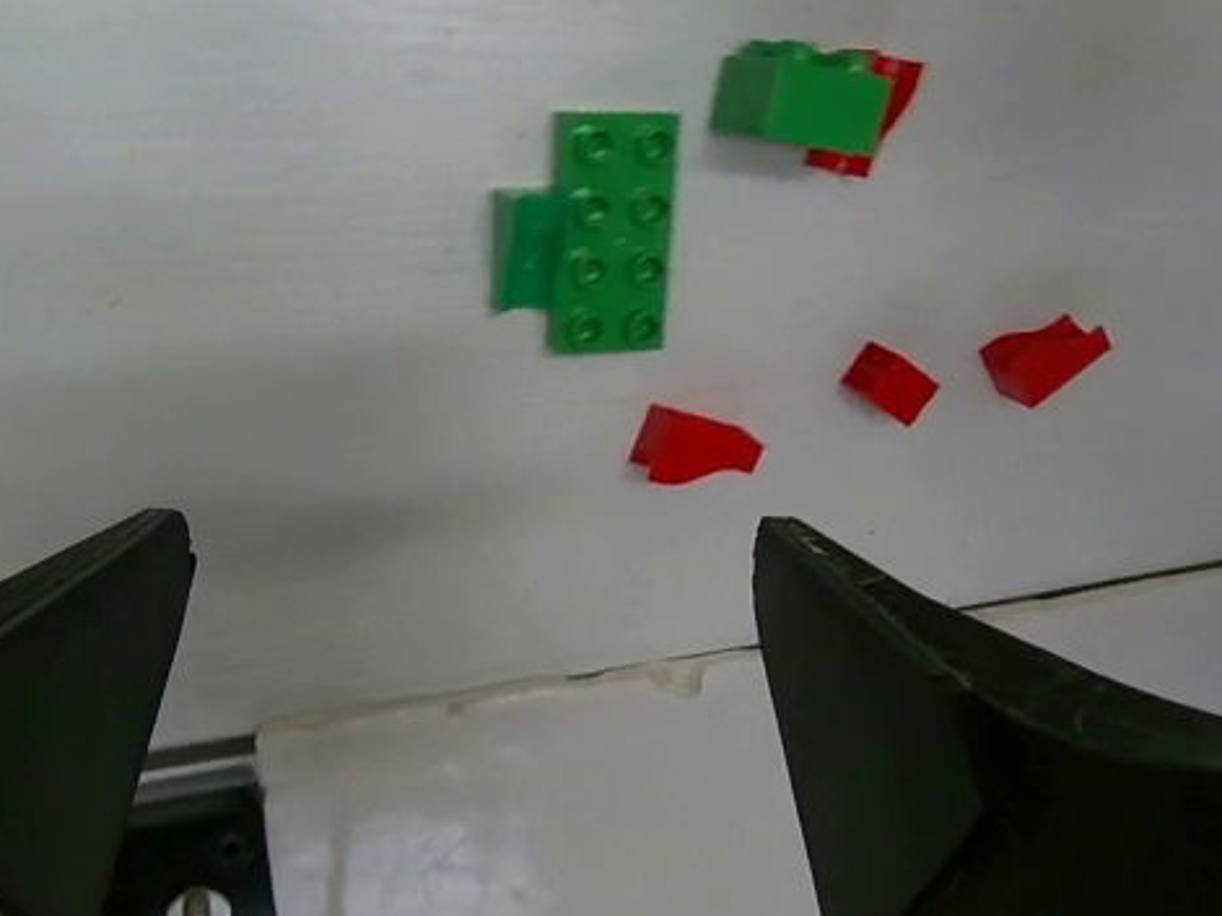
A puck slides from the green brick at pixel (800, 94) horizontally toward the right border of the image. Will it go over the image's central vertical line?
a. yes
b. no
b.
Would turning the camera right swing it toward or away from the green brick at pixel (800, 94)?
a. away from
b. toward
b.
